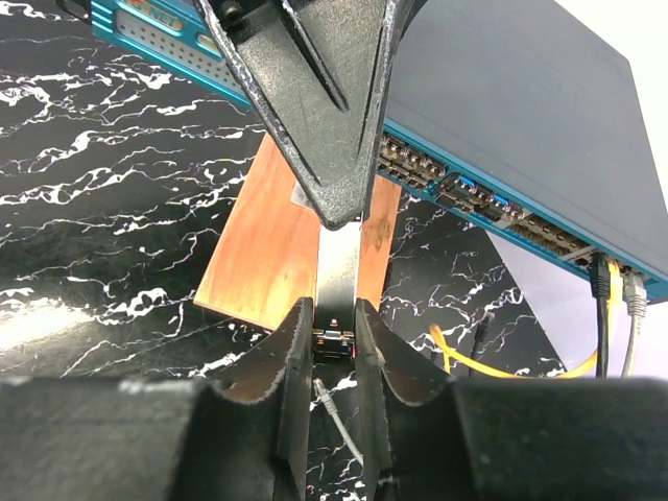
the switch at (491, 84) lateral offset	11 centimeters right
the wooden board at (261, 261) lateral offset	9 centimeters left
jaw tip to the plug at (336, 277) distance	2 centimeters
